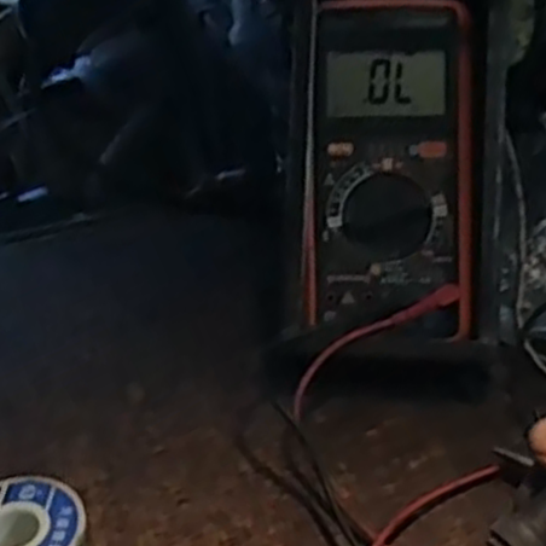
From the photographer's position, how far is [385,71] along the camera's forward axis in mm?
475

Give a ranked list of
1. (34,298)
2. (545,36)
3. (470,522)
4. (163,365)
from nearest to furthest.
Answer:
1. (470,522)
2. (163,365)
3. (34,298)
4. (545,36)

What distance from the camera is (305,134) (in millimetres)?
466

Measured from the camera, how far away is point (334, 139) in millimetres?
477

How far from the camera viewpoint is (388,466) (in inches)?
16.76

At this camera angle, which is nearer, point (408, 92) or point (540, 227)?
point (408, 92)

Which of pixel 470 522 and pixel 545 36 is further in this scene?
pixel 545 36

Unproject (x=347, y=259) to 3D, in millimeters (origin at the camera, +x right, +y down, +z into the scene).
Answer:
(38, -7, 468)

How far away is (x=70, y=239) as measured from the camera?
0.616 m

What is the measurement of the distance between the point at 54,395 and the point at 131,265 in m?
0.130

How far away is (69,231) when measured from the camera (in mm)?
631

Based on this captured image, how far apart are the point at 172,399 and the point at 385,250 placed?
13.3 centimetres

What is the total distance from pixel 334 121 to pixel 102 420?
192mm

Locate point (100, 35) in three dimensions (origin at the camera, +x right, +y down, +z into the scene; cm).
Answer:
(-34.3, -47.3, 190.8)

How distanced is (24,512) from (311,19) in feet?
0.906

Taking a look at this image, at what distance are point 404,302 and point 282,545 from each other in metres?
0.139

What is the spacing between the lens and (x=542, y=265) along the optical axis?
0.526 metres

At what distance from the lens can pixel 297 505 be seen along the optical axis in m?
0.407

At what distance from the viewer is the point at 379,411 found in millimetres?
455

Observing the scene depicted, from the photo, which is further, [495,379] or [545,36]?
[545,36]

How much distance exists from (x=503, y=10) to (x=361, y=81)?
7.7 cm

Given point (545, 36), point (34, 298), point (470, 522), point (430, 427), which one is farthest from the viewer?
point (545, 36)

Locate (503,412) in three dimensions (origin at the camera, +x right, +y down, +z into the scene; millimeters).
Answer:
(116, 70, 453)
